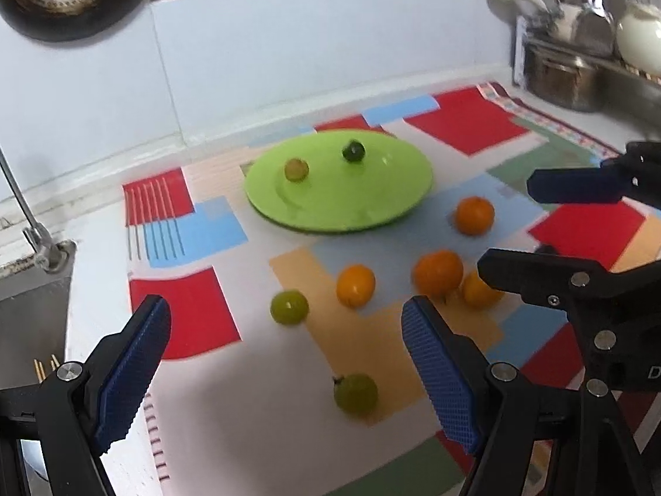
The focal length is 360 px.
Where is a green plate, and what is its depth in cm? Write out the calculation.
Position in the image: (384, 194)
Edge pixels: (244, 181), (433, 181)
Apparent size = 433 - 244 = 189 px
True size ≈ 21.9 cm
Depth = focal length × true size / apparent size = 360 × 21.9 / 189 = 41.7 cm
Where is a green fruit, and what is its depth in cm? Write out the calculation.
Position in the image: (289, 306)
Edge pixels: (272, 317), (307, 299)
Apparent size = √((307 - 272)² + (317 - 299)²) = 39 px
True size ≈ 3.0 cm
Depth = focal length × true size / apparent size = 360 × 3.0 / 39 = 27.7 cm
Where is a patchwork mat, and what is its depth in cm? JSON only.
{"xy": [349, 481], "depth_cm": 16.4}
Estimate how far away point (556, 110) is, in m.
0.555
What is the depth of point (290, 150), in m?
0.485
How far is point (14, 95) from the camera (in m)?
0.359
